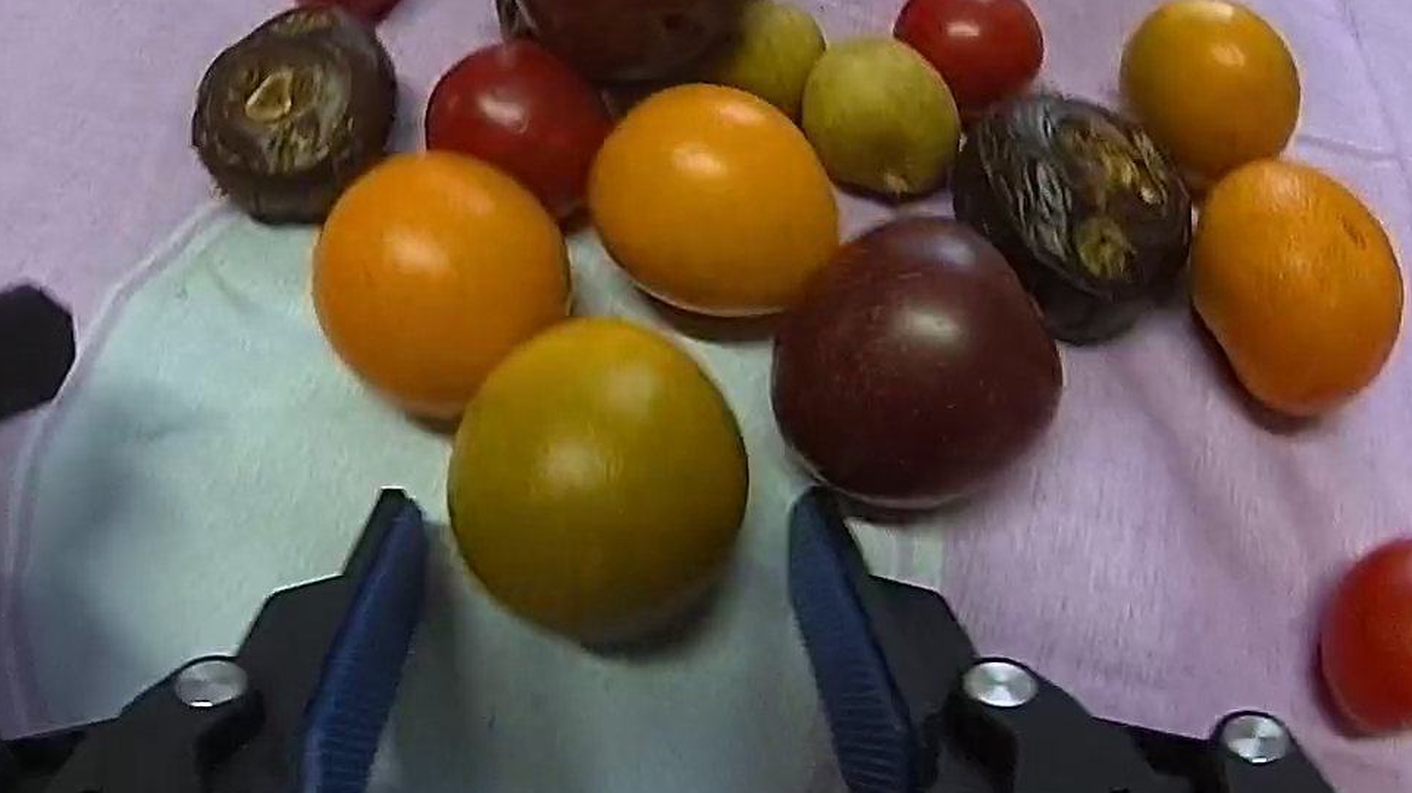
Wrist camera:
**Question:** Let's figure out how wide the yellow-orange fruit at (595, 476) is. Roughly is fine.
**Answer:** 4 centimetres

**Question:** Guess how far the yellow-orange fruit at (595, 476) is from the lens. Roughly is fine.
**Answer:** 10 centimetres

